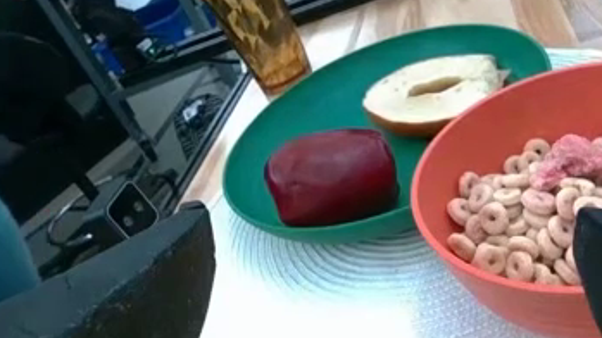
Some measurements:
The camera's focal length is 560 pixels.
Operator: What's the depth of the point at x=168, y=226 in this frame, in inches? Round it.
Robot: 4
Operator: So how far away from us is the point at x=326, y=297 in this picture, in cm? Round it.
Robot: 34
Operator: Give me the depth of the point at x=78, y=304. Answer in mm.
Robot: 69
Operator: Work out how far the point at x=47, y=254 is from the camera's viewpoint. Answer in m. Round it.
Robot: 2.50
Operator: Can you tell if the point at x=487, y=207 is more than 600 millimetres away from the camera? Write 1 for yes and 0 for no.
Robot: 0
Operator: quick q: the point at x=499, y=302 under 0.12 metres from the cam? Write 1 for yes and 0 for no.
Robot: 0
